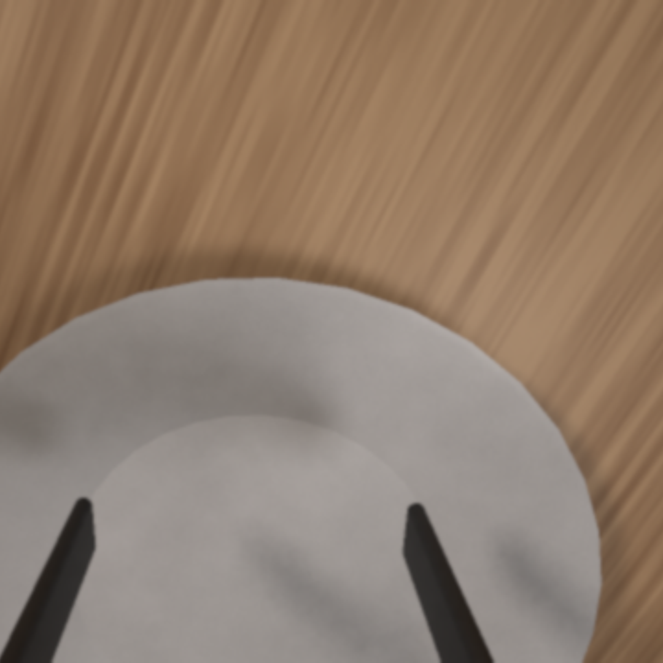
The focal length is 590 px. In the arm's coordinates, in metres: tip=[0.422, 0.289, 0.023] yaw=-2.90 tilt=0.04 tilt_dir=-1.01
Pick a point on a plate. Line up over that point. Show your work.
Plate: pixel (256, 487)
Where the gripper would land: (251, 448)
Offset right in the image ~ 0.002 m
Offset up in the image ~ -0.015 m
Image right, in the arm's axes = (cos(yaw), sin(yaw)) = (cos(-2.90), sin(-2.90)) = (-0.971, -0.239)
Image up, in the arm's axes = (-sin(yaw), cos(yaw)) = (0.239, -0.971)
Move = offset right * image right + offset up * image up = 0.002 * (-0.971, -0.239) + (-0.015) * (0.239, -0.971) = (-0.006, 0.014) m
Target = tip + move = (0.422, 0.289) + (-0.006, 0.014) = (0.416, 0.303) m
Distance to move = sqrt((-0.006)**2 + 0.014**2) = 0.015 m
Lined up already (within 0.02 m)? 0.015 < 0.02, so yes
